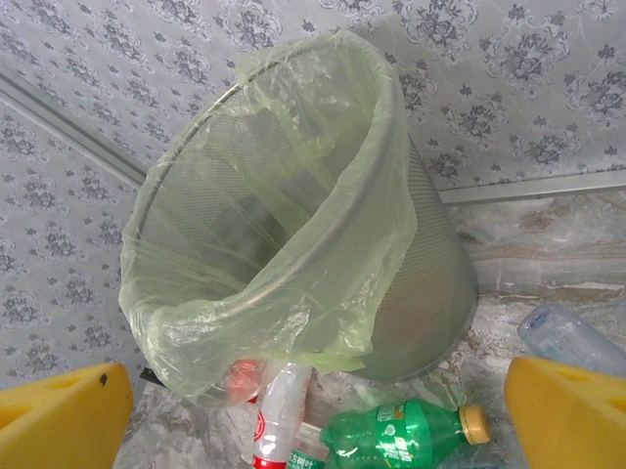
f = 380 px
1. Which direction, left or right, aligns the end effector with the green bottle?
right
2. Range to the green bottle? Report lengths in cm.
34.0 centimeters
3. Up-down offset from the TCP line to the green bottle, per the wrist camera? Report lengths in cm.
23.5 centimeters down
